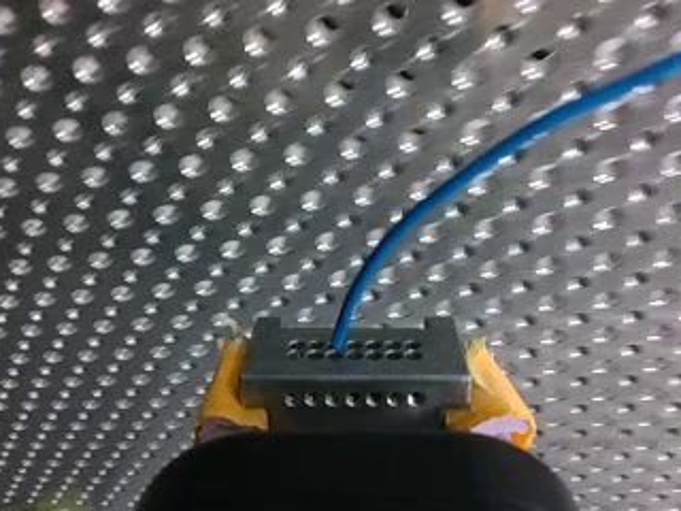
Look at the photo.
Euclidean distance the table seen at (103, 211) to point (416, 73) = 13.4 cm
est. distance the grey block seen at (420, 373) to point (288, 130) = 12.6 cm
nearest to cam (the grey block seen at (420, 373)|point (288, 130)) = The grey block seen at (420, 373)
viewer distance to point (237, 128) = 21.9 cm
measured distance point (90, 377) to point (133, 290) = 7.9 cm
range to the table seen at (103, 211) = 25.3 cm
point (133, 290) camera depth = 28.2 cm
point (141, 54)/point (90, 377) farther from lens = Point (90, 377)
